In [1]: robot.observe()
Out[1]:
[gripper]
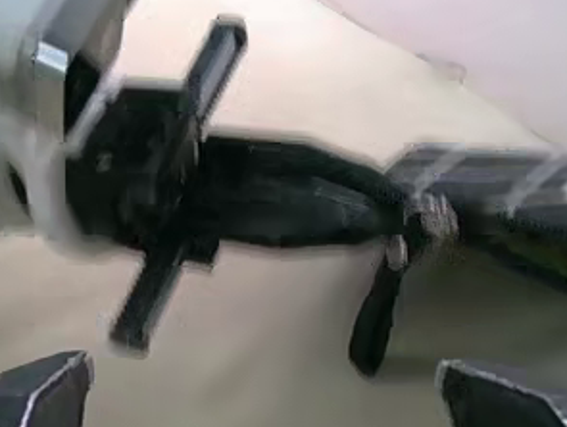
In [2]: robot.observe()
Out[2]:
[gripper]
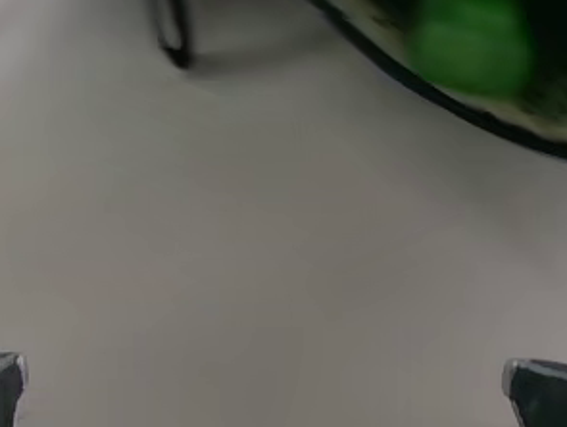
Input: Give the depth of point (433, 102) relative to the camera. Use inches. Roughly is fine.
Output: 9 inches
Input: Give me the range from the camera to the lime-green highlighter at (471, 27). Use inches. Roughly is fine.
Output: 8 inches
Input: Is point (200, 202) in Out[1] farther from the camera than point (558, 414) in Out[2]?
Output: yep
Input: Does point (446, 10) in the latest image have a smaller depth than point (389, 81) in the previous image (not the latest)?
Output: yep
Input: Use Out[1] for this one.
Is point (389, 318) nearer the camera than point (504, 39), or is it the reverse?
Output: point (389, 318)
